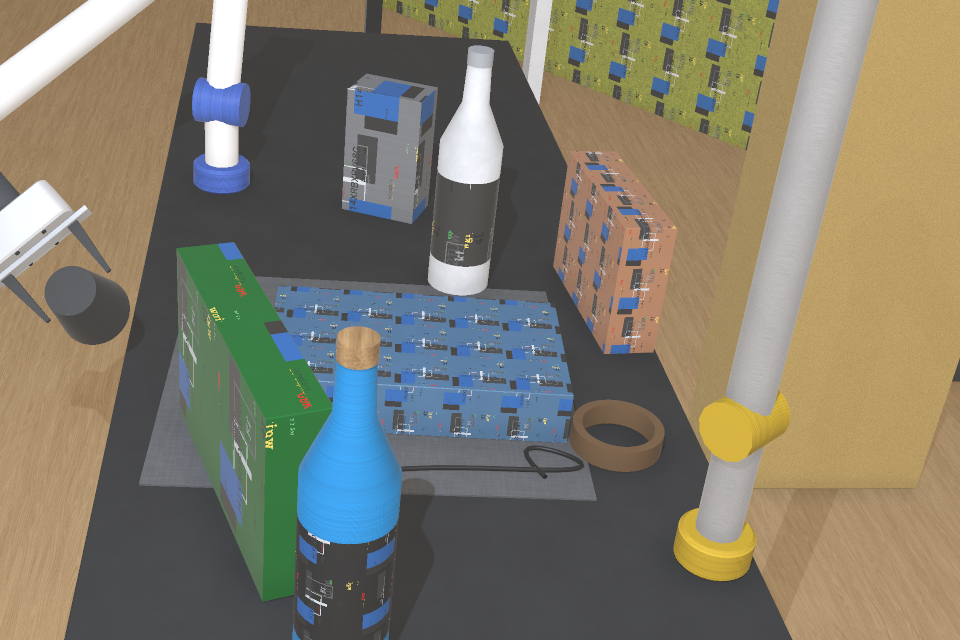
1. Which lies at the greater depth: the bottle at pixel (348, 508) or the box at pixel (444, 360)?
the box
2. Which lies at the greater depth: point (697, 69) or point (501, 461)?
point (697, 69)
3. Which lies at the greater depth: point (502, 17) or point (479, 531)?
point (502, 17)
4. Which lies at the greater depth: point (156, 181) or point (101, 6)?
point (156, 181)
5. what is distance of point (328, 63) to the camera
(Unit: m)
2.27 meters
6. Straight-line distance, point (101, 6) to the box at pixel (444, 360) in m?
0.60 meters
